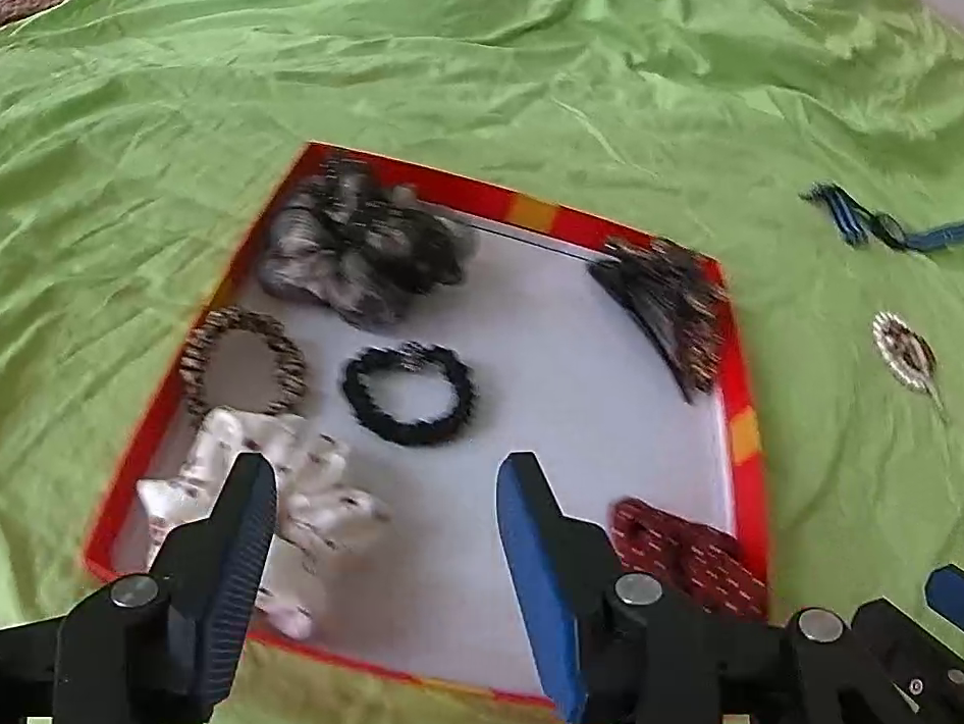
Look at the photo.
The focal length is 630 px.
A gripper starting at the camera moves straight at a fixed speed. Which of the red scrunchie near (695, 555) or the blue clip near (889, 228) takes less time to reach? The red scrunchie.
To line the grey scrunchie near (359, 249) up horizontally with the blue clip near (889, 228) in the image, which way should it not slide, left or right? Left.
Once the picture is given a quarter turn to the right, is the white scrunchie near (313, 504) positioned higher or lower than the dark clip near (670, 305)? Higher.
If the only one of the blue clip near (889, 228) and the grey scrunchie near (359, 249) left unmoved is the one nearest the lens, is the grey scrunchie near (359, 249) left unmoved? Yes.
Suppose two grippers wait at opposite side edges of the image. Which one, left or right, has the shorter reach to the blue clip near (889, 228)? Right.
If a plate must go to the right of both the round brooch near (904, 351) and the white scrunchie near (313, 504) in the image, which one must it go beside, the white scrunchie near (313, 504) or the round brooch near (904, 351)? The round brooch.
